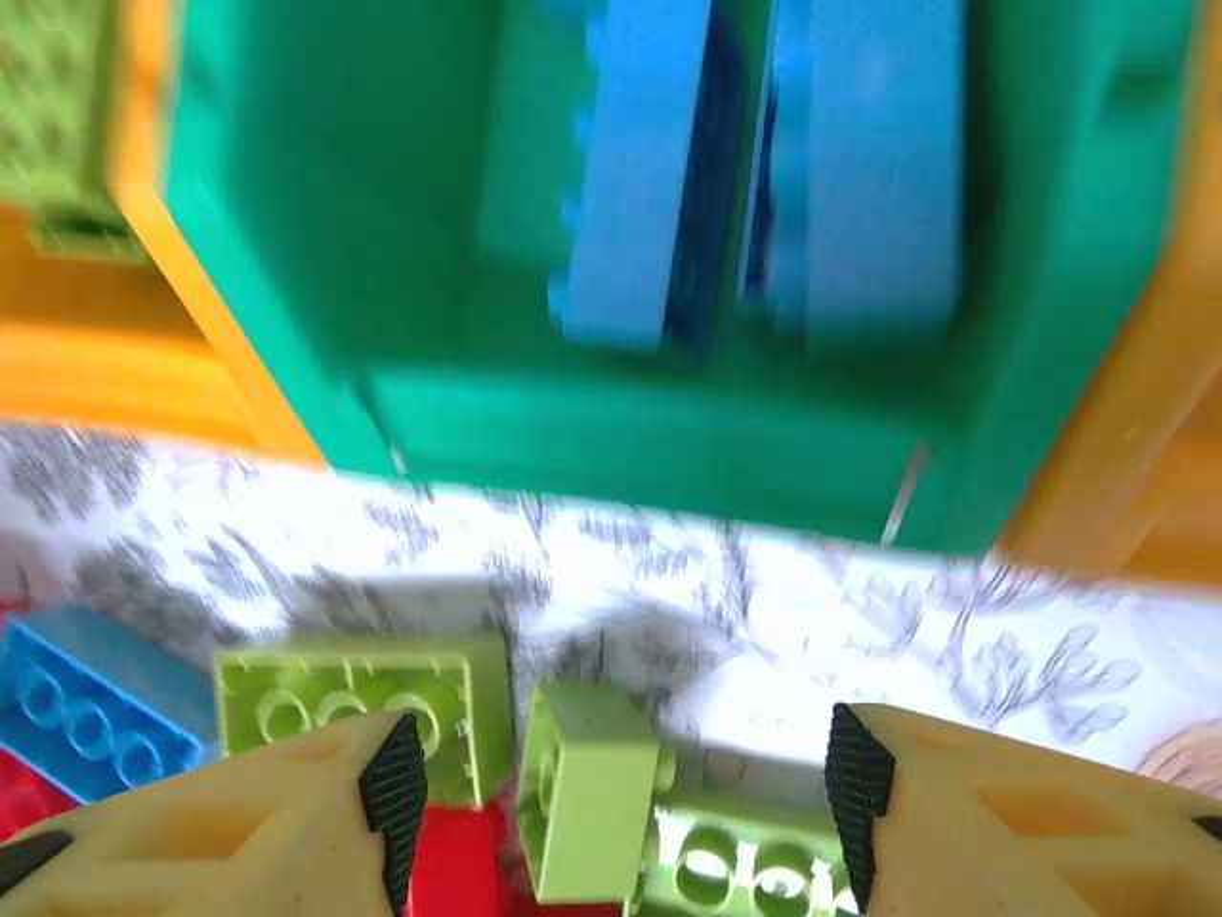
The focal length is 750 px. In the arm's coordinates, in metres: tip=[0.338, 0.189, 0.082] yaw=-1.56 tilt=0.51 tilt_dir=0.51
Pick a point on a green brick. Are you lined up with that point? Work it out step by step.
Green brick: pixel (596, 763)
Spot straight below the gripper: (707, 621)
Offset right in the picture ≈ -0.016 m
Offset up in the picture ≈ -0.021 m
Picture right, in the arm's axes = (cos(yaw), sin(yaw)) = (cos(-1.56), sin(-1.56)) = (0.011, -1.000)
Picture up, in the arm's axes = (-sin(yaw), cos(yaw)) = (1.000, 0.011)
Move = offset right × picture right + offset up × picture up = -0.016 × (0.011, -1.000) + (-0.021) × (1.000, 0.011) = (-0.021, 0.016) m
Target = tip + move = (0.338, 0.189) + (-0.021, 0.016) = (0.317, 0.205) m
Distance to move = √((-0.021)² + 0.016²) = 0.026 m
Lined up (within 0.02 m)? 0.026 ≥ 0.02, so no
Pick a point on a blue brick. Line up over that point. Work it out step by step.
Blue brick: pixel (104, 711)
Spot straight below the gripper: (707, 621)
Offset right in the picture ≈ -0.145 m
Offset up in the picture ≈ -0.024 m
Picture right, in the arm's axes = (cos(yaw), sin(yaw)) = (cos(-1.56), sin(-1.56)) = (0.011, -1.000)
Picture up, in the arm's axes = (-sin(yaw), cos(yaw)) = (1.000, 0.011)
Move = offset right × picture right + offset up × picture up = -0.145 × (0.011, -1.000) + (-0.024) × (1.000, 0.011) = (-0.026, 0.145) m
Target = tip + move = (0.338, 0.189) + (-0.026, 0.145) = (0.312, 0.334) m
Distance to move = √((-0.026)² + 0.145²) = 0.147 m
Lined up before the move (within 0.02 m)? 0.147 ≥ 0.02, so no
